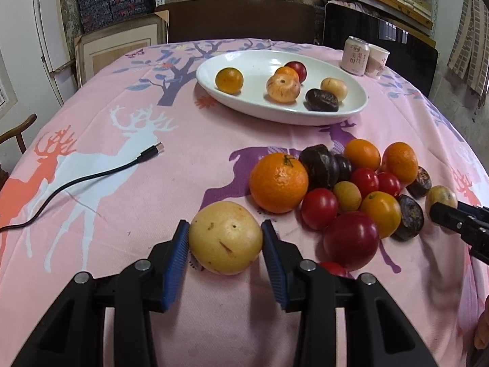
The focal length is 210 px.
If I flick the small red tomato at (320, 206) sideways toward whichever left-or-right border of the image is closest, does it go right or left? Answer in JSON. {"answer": "right"}
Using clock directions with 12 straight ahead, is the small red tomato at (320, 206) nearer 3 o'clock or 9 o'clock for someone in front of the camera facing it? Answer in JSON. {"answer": "9 o'clock"}
